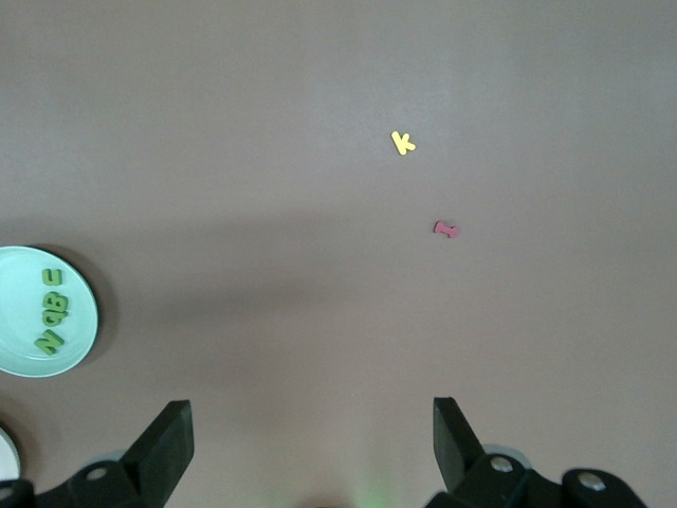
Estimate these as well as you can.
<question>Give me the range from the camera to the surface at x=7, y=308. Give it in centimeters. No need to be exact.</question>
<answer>Roughly 60 centimeters.</answer>
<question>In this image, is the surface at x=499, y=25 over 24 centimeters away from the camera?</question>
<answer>Yes</answer>
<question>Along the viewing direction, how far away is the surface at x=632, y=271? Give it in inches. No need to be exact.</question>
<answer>Maybe 24 inches.</answer>
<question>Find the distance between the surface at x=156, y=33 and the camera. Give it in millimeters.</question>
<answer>The camera is 525 millimeters from the surface at x=156, y=33.</answer>
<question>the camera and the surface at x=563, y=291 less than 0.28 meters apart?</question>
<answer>No</answer>
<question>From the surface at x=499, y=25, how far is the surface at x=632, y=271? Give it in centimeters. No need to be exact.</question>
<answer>That's roughly 41 centimeters.</answer>
